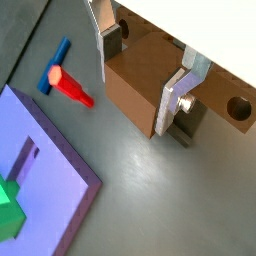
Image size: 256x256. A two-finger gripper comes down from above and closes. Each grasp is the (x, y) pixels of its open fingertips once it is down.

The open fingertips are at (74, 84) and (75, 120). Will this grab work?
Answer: No

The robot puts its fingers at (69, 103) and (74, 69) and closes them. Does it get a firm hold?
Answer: Yes

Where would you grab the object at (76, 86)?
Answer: [[61, 102], [76, 69]]

